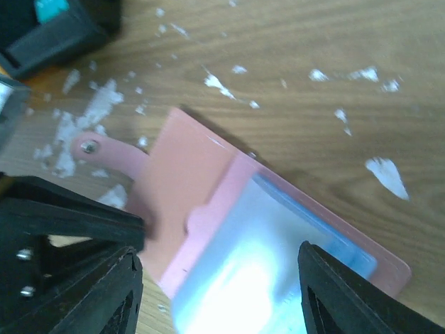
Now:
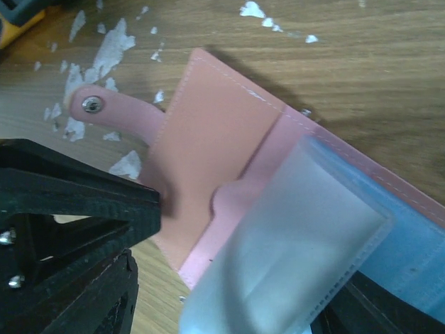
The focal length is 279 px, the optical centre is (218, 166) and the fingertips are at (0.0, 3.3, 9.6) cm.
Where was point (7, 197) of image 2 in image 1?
[28, 222]
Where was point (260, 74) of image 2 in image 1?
[220, 127]
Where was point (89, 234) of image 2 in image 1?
[83, 252]
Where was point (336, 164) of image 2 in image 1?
[274, 191]
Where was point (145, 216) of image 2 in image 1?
[133, 237]
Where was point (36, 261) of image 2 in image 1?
[41, 276]
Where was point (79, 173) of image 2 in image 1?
[80, 203]
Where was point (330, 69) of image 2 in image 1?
[267, 126]
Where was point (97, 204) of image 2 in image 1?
[96, 228]
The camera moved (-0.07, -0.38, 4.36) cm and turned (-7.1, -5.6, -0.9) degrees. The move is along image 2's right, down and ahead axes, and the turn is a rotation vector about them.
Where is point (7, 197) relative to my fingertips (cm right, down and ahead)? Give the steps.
Match in image 1: (28, 222)
Lens distortion: small
Corrected for the turn = (28, 222) rotated by (7.1, 5.6, 0.9) degrees = (68, 182)
Shift in x = 68 - 7 = 61 px
Pixels from centre = 68 - 218 = -150 px
Depth = (focal length × move right - pixels from centre × move ahead) / shift = (279 × (-0.07) - (-150) × 4.36) / 61 = (-19.53 - (-654)) / 61 = 634.47 / 61 = 10.4 cm
Right of the camera = (x - centre x) × depth / focal length = (7 - 218) × 10.4 / 279 = -7.9 cm
Down from the camera = (y - centre y) × depth / focal length = (197 - 166) × 10.4 / 279 = 1.2 cm
Offset = (right, down, depth) - fingertips = (-7.9, 1.2, 10.4) - (0.0, 3.3, 9.6) = (-7.9, -2.1, 0.8) cm
Would the fingertips close on that exact spot? no
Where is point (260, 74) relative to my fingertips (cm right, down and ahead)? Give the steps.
Match in image 1: (220, 127)
Lens distortion: small
Corrected for the turn = (220, 127) rotated by (7.1, 5.6, 0.9) degrees = (249, 91)
Shift in y = 91 - 74 = 17 px
Pixels from centre = 91 - 166 = -75 px
Depth = (focal length × move down - pixels from centre × move ahead) / shift = (279 × (-0.38) - (-75) × 4.36) / 17 = (-106.02 - (-327)) / 17 = 220.98 / 17 = 13.0 cm
Right of the camera = (x - centre x) × depth / focal length = (260 - 218) × 13.0 / 279 = 2.0 cm
Down from the camera = (y - centre y) × depth / focal length = (74 - 166) × 13.0 / 279 = -4.3 cm
Offset = (right, down, depth) - fingertips = (2.0, -4.3, 13.0) - (0.0, 3.3, 9.6) = (2.0, -7.6, 3.4) cm
Would the fingertips close on that exact spot? no
